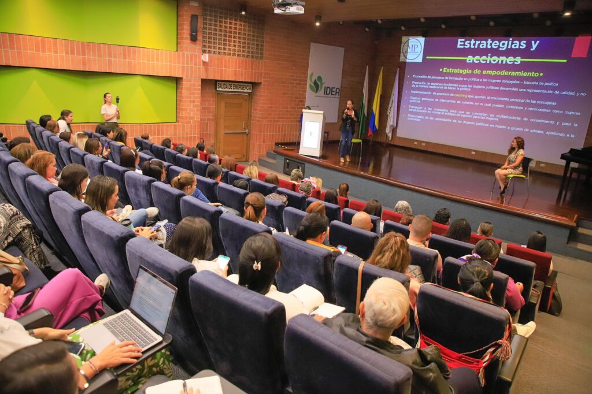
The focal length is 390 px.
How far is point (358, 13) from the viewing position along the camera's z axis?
877 cm

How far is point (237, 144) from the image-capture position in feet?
33.9

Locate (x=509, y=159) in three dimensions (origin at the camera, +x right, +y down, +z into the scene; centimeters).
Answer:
(391, -70, 714)

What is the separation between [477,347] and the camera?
2.04 meters

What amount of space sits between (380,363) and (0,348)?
1316 millimetres

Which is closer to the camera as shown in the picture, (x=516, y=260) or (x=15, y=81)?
(x=516, y=260)

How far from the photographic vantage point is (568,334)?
12.1ft

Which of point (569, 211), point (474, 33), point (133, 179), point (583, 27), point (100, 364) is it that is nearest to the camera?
point (100, 364)

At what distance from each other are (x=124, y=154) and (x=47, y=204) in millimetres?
2023

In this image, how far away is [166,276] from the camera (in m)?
1.91

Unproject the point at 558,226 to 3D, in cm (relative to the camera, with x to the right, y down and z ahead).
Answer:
(393, 44, 583)

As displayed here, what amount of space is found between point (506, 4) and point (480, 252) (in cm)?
586

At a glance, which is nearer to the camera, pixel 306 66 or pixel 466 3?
pixel 466 3

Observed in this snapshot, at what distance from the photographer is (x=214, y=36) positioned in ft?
29.5

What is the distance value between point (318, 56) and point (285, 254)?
31.2 ft

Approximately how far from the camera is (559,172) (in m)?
9.34

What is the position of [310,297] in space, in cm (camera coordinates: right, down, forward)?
(9, 60, 231)

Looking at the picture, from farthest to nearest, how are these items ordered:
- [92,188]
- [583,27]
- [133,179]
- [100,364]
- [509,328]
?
[583,27] > [133,179] > [92,188] > [509,328] > [100,364]

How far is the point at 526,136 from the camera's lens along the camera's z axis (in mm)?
9492

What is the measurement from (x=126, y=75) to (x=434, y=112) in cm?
802

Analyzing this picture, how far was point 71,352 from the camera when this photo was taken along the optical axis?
163 centimetres

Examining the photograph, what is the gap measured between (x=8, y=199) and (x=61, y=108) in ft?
12.8
